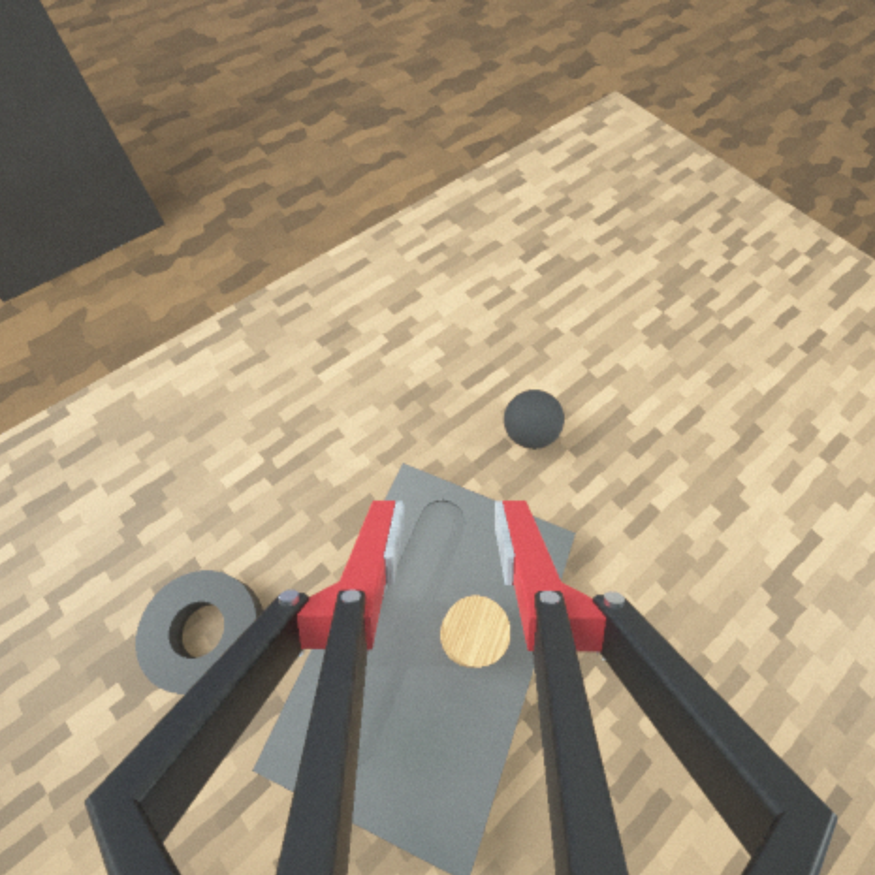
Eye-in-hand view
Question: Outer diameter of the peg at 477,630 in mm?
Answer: 35

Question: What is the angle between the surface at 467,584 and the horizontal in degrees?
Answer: 0

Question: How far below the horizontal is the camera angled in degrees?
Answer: 64

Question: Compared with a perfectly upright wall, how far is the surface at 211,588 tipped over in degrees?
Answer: 90

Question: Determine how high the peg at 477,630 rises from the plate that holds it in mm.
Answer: 35

